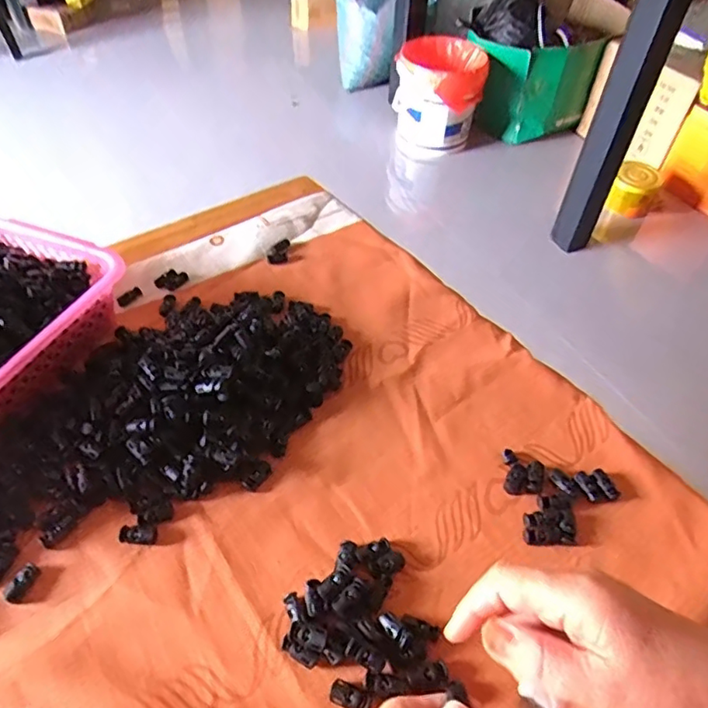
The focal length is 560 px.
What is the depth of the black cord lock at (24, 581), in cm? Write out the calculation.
Edges: (34, 564), (8, 602)
Physical span ≈ 3.4 cm
Span in the image = √((34 − 8)² + (602 − 564)²) = 46 px
Distance = focal length × physical span / span in the image = 560 × 3.4 / 46 = 41.4 cm
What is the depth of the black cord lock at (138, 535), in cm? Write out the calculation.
Edges: (119, 532), (157, 535)
Physical span ≈ 3.0 cm
Span in the image = √((157 − 119)² + (535 − 532)²) = 38 px
Distance = focal length × physical span / span in the image = 560 × 3.0 / 38 = 44.2 cm
